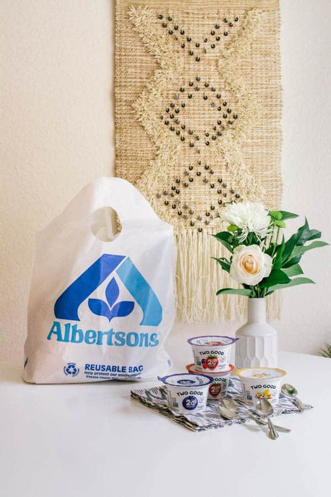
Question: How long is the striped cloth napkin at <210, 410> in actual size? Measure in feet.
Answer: Approx. 1.0ft

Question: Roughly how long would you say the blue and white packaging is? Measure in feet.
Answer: Approx. 1.3ft

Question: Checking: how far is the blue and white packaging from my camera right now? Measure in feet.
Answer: Approx. 4.9ft

